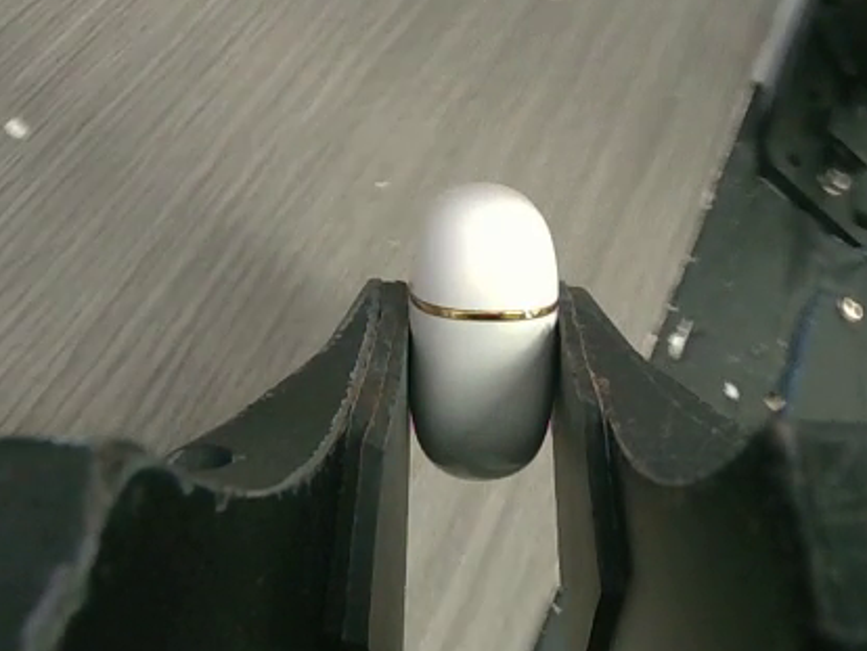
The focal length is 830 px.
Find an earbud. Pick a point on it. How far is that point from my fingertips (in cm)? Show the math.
Where the fingertips would meet: at (483, 306), depth ≈ 14.9 cm
Earbud: at (484, 285), depth ≈ 11.6 cm
Ahead = object depth - fingertip depth = 11.6 - 14.9 = -3.3 cm
Right of the fingertips ≈ 0.1 cm
Down from the fingertips ≈ -0.7 cm
Distance = sqrt(ahead^2 + right^2 + down^2) = sqrt((-3.3)^2 + 0.1^2 + (-0.7)^2) = 3.4 cm
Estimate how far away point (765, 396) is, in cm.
29.7
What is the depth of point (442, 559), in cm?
22.1
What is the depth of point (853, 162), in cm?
35.4
